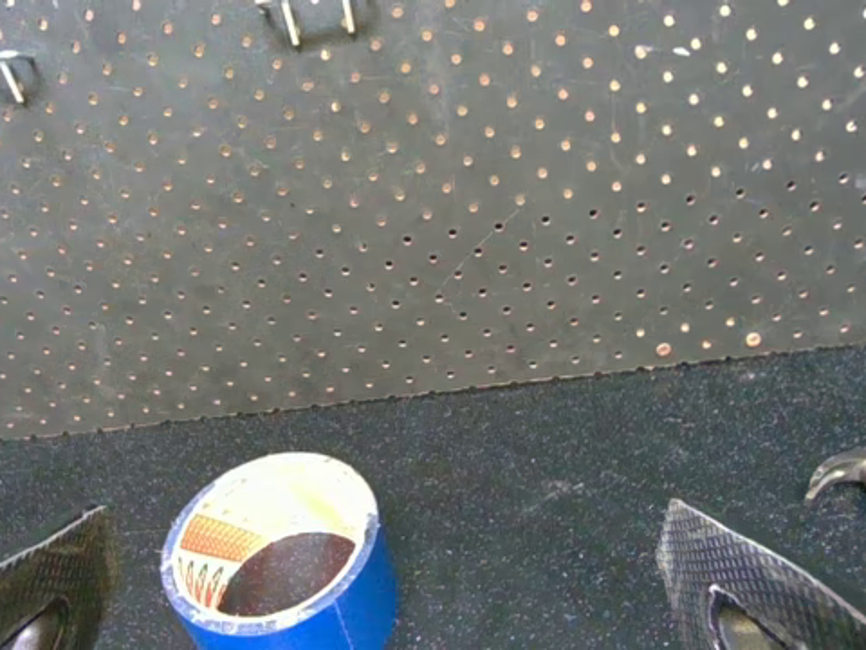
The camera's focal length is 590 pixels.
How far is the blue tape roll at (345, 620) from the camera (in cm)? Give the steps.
Real size ≈ 8.8 cm
Opposite edges: (163, 551), (386, 551)
Size in pixels = 386 - 163 = 223 px
Distance from the camera = focal length * real size / size in pixels = 590 * 8.8 / 223 = 23.3 cm
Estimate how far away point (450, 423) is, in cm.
34.9
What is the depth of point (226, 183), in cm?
32.6
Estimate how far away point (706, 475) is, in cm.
28.2
